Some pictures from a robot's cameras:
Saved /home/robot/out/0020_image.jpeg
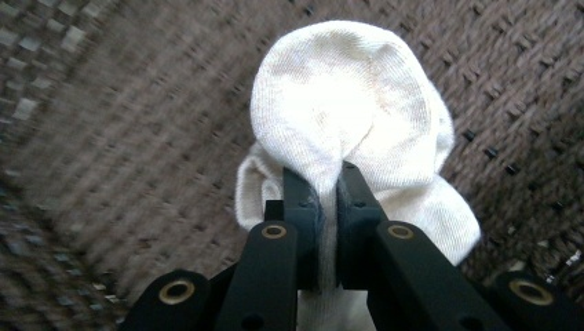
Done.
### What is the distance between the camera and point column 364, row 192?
8.5 centimetres

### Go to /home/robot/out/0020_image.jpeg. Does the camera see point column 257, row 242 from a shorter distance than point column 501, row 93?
Yes

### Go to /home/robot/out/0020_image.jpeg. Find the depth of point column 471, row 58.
13.7 centimetres

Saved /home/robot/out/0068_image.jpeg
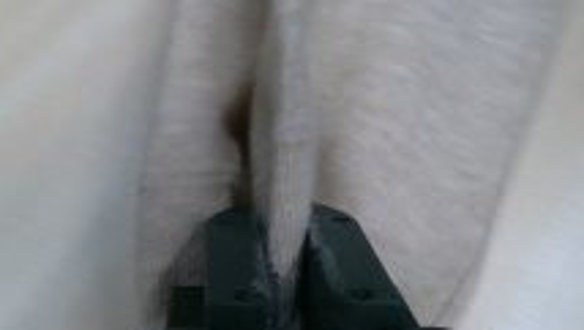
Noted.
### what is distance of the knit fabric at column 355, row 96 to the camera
11.7 centimetres

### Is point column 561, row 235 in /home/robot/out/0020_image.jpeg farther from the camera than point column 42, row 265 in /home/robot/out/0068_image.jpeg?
Yes

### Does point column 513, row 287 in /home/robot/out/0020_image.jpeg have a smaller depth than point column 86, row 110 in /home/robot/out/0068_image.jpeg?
Yes

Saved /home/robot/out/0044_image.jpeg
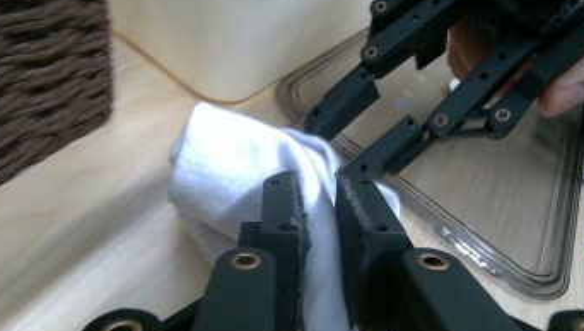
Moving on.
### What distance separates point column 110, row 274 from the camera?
13.9 centimetres

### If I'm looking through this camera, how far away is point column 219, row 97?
21.3 centimetres

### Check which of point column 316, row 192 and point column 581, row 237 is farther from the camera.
Point column 581, row 237

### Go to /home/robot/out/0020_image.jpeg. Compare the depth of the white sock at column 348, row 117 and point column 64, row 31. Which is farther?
Point column 64, row 31

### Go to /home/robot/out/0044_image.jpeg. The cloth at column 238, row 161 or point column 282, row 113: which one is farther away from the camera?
Point column 282, row 113

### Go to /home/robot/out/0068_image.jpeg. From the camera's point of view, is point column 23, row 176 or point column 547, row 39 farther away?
Point column 547, row 39

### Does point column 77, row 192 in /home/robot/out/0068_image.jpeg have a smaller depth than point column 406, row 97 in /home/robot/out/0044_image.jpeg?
Yes

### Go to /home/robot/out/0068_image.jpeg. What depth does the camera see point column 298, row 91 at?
10.8 centimetres

